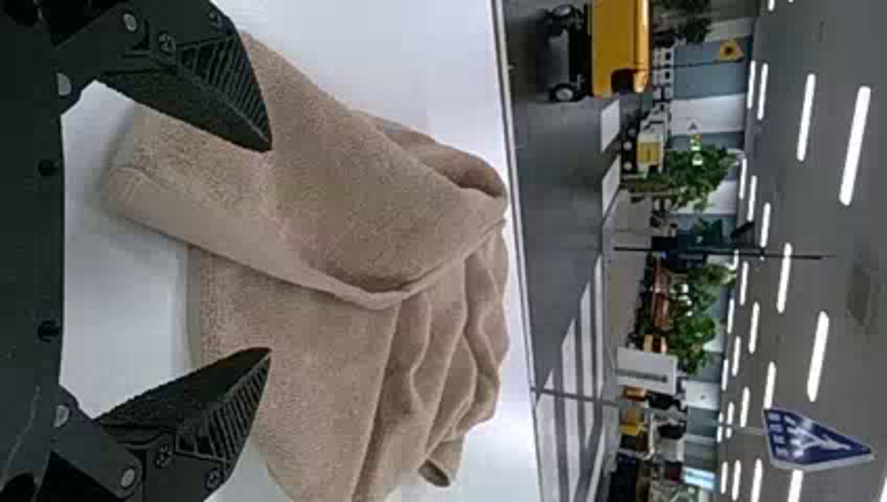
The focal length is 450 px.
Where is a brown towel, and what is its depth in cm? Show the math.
Pixel: (339, 226)
Edges: (199, 356), (491, 167)
Size in pixels = √((491 − 199)² + (356 − 167)²) = 348 px
True size ≈ 22.7 cm
Distance = focal length × true size ÷ size in pixels = 450 × 22.7 ÷ 348 = 29.4 cm
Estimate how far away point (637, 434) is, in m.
8.207
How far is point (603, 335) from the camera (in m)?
6.847
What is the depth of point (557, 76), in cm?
409.9
